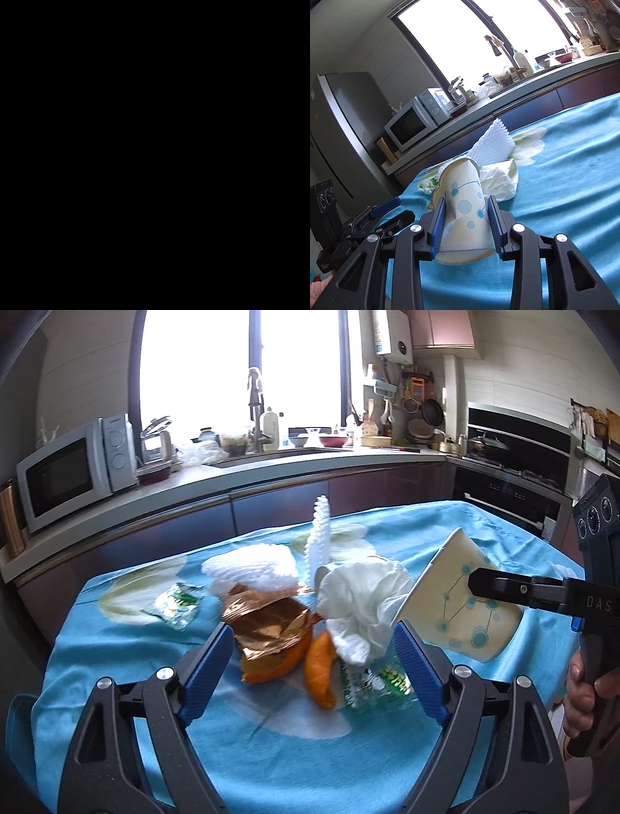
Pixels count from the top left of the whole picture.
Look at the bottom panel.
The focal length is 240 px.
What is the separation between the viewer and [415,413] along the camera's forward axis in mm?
1622

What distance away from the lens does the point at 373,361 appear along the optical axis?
4.048 feet

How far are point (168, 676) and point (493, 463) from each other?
174.2 centimetres

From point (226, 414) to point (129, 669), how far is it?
1277mm

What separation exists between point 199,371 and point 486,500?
1818 mm

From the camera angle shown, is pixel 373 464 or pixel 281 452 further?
pixel 281 452

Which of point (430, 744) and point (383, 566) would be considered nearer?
point (430, 744)

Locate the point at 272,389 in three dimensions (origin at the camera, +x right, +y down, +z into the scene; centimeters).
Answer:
(-23.9, -101.2, 114.0)

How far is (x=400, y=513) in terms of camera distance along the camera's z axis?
0.460 meters

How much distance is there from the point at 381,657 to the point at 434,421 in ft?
6.871

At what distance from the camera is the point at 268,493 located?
66.0 cm

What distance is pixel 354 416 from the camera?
1.399m

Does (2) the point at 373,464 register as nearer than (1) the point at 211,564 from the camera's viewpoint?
No

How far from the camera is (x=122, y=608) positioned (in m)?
0.241

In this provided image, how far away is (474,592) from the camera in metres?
0.127

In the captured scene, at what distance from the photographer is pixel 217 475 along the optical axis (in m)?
0.554

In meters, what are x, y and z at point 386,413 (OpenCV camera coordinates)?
(0.548, -1.081, 1.463)

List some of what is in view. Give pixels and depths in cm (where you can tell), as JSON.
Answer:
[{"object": "crumpled white tissue", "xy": [360, 604], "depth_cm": 20.2}, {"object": "gold wrapper", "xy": [267, 621], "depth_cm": 20.9}, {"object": "green-printed clear wrapper", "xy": [372, 682]}, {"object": "cup", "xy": [458, 604], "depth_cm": 13.0}, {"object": "kitchen counter", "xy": [272, 465], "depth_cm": 63.3}, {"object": "microwave", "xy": [74, 473]}]
